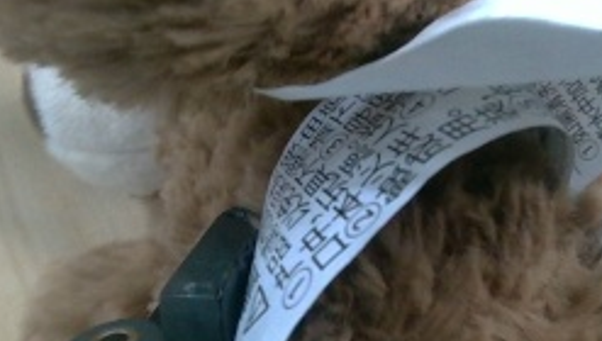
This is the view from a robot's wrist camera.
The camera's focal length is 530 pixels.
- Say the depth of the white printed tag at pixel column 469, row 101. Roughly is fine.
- 3in
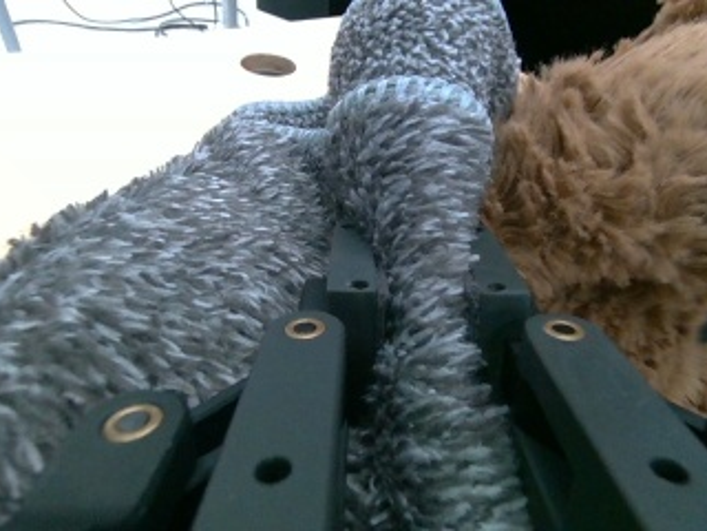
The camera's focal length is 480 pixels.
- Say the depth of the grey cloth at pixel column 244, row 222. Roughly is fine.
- 4in
